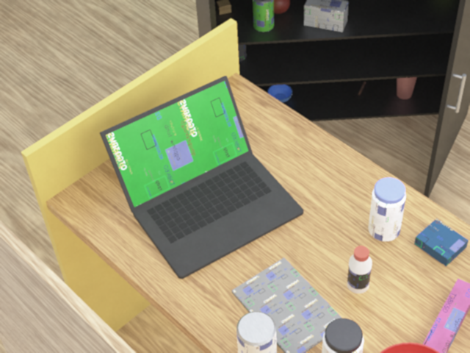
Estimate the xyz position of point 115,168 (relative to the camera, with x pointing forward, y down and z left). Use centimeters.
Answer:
(185.8, -1.9, 26.2)

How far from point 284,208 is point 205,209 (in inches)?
6.89

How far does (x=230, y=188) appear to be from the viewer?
6.331ft

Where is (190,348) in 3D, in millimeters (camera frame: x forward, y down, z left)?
(2422, 492, 127)

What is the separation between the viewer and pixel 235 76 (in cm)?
220.3

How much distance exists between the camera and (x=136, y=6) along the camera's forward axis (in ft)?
11.511

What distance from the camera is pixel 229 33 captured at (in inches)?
82.87

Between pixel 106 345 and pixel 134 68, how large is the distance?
2.054 m

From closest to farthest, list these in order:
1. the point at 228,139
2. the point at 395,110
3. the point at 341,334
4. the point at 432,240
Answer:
the point at 341,334 < the point at 432,240 < the point at 228,139 < the point at 395,110

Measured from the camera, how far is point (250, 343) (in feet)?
5.090

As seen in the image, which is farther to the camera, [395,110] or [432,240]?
[395,110]

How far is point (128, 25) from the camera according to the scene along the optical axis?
3.426m

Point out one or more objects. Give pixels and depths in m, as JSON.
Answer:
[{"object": "box", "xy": [440, 242], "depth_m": 1.786}, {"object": "jar", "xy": [387, 209], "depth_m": 1.740}]

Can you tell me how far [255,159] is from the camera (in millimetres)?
1987

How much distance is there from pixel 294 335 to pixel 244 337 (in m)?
0.152

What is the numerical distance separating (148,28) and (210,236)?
1.750 metres

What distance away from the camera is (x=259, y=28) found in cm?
275.6

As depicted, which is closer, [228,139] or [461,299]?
[461,299]
